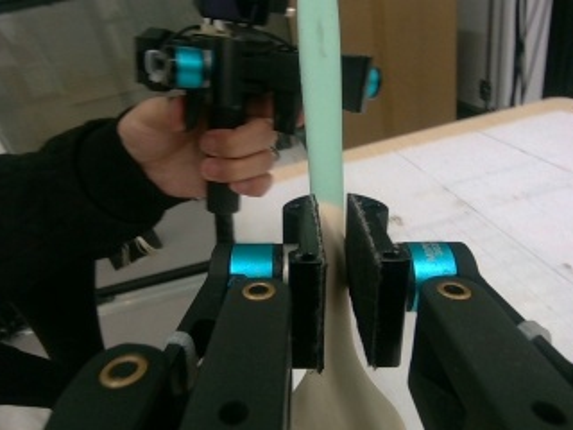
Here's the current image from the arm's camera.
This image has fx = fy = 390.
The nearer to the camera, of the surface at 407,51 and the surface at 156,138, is the surface at 156,138.
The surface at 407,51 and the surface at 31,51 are one hundred sixty-three centimetres apart.
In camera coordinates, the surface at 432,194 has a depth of forty-four centimetres.
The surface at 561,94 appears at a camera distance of one hundred twenty-six centimetres.
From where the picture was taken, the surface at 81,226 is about thirty-three centimetres away.
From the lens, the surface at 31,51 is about one hundred sixty-three centimetres away.
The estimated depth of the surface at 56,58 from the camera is one hundred sixty-five centimetres.
